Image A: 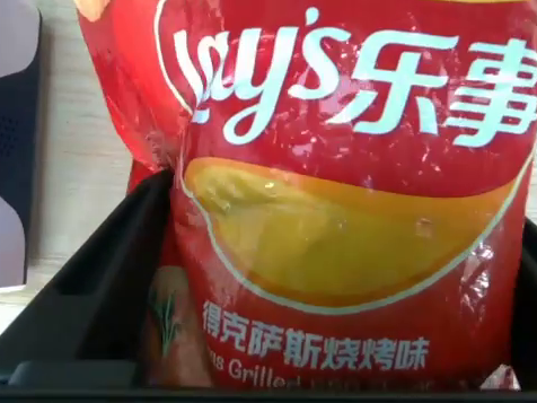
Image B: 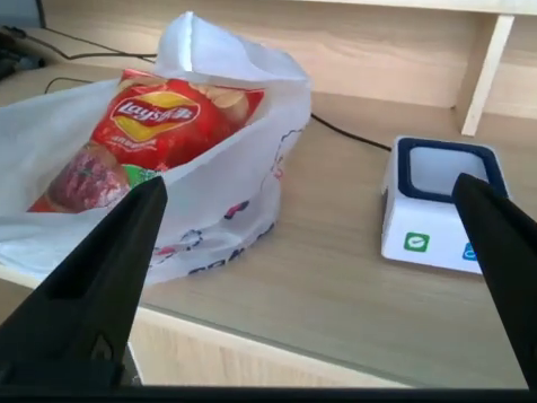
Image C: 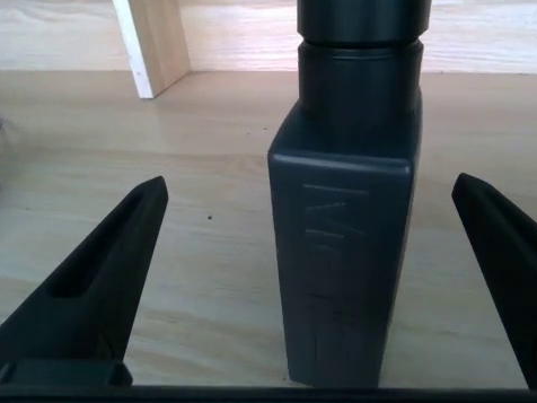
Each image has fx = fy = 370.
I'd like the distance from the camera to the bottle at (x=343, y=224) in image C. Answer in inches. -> 3.2 inches
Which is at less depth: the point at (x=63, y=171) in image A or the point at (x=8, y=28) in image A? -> the point at (x=8, y=28) in image A
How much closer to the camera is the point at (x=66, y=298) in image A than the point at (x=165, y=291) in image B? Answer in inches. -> 8.4 inches
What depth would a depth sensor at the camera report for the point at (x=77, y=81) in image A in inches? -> 6.2 inches
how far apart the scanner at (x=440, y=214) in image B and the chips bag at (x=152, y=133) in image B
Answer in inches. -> 10.0 inches
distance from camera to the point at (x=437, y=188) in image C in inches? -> 9.2 inches
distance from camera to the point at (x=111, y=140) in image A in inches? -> 6.1 inches
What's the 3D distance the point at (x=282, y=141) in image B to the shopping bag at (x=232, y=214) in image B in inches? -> 3.2 inches
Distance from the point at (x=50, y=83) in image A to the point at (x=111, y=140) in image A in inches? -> 1.4 inches
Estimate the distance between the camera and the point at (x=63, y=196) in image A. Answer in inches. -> 6.1 inches
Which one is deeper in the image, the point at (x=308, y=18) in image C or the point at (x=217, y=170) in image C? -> the point at (x=217, y=170) in image C
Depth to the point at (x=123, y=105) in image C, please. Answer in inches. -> 16.4 inches
